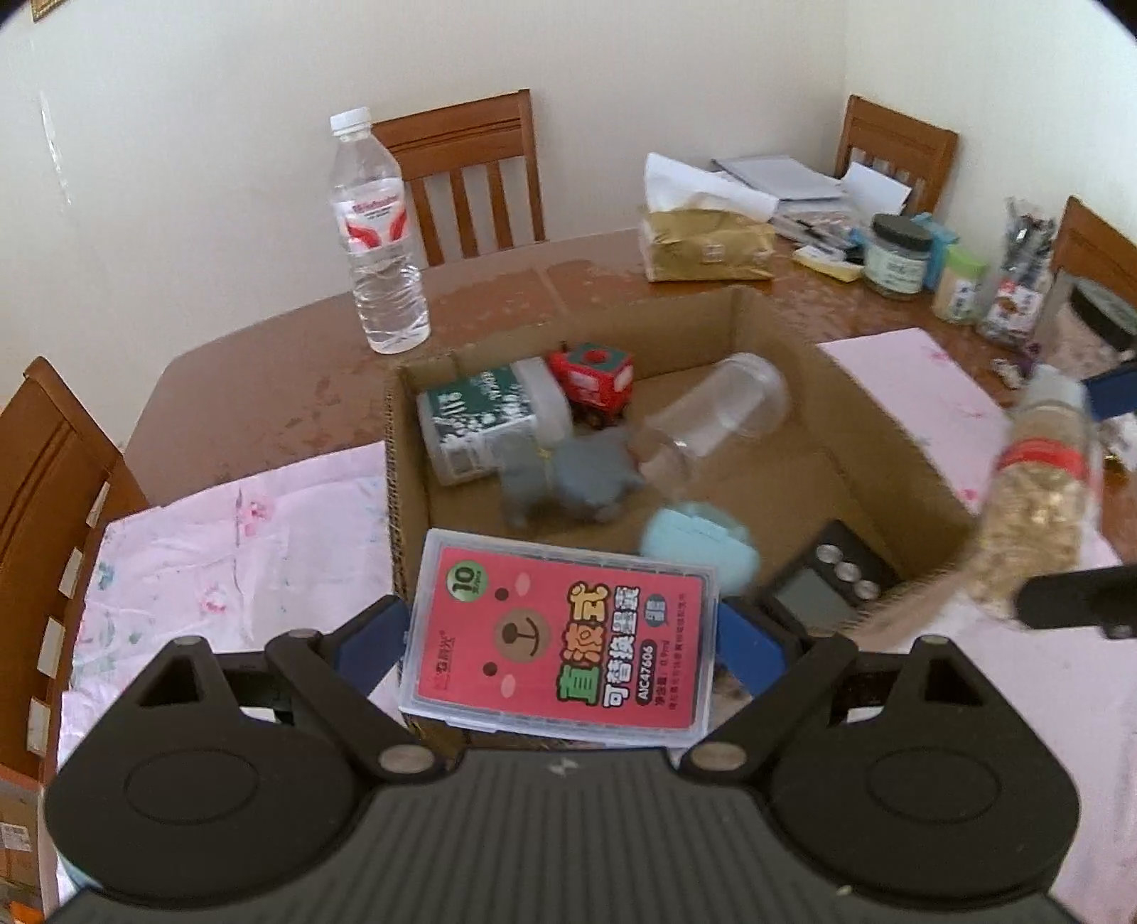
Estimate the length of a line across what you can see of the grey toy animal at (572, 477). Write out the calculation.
True size ≈ 6.8 cm
Edge pixels: (501, 484), (638, 472)
Size in pixels = √((638 - 501)² + (484 - 472)²) = 138 px
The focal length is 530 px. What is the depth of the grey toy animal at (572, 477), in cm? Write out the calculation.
Distance from the camera = focal length × true size / size in pixels = 530 × 6.8 / 138 = 26.1 cm
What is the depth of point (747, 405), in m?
0.281
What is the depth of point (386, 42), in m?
0.768
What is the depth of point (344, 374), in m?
0.440
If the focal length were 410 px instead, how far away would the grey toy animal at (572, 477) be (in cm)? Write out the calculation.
Distance from the camera = focal length × true size / size in pixels = 410 × 6.8 / 138 = 20.2 cm
